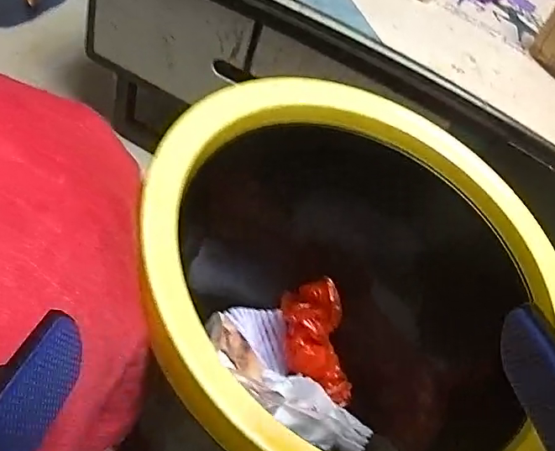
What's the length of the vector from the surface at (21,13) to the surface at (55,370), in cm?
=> 126.3 centimeters.
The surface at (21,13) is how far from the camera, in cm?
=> 107.9 centimeters.
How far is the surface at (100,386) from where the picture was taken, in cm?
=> 16.7 centimeters.
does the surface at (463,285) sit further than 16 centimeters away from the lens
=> Yes.
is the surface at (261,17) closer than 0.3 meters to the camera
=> No.
